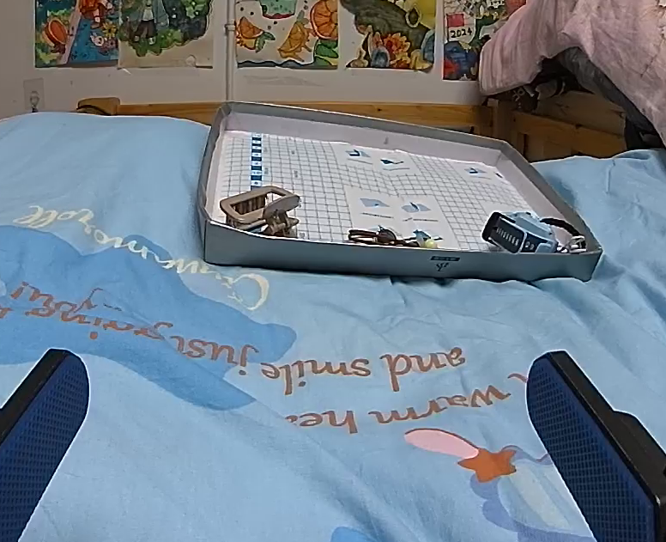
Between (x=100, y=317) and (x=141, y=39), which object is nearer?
(x=100, y=317)

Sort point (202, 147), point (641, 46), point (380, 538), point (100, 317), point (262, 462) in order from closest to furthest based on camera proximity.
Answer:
point (380, 538) → point (262, 462) → point (100, 317) → point (202, 147) → point (641, 46)

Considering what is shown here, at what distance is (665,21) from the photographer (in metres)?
0.605

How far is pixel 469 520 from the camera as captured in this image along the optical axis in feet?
0.583

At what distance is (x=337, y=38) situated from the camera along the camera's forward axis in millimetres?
1234

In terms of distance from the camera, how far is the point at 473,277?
412mm

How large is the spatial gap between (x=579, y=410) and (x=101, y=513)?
15.4 cm

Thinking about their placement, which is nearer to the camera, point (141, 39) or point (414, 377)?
point (414, 377)

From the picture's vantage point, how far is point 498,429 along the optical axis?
23.3 centimetres

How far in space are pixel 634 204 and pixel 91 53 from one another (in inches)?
49.50

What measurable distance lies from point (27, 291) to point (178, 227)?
14.9 centimetres

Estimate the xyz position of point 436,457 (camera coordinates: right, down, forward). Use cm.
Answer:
(4.4, 8.0, 21.4)

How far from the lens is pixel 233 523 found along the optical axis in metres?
0.173

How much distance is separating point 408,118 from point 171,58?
0.619 metres

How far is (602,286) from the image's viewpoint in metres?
0.393

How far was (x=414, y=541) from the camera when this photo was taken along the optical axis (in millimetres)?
171

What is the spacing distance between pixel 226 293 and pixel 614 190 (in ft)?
1.528

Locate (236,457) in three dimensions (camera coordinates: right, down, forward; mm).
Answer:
(-38, 76, 201)

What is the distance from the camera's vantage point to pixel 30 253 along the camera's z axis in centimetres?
28.5

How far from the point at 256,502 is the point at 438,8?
1326mm

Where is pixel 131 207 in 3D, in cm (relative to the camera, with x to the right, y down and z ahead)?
(-15.6, -4.7, 38.8)

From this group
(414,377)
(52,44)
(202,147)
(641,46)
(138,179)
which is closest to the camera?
(414,377)

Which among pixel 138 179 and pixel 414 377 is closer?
pixel 414 377
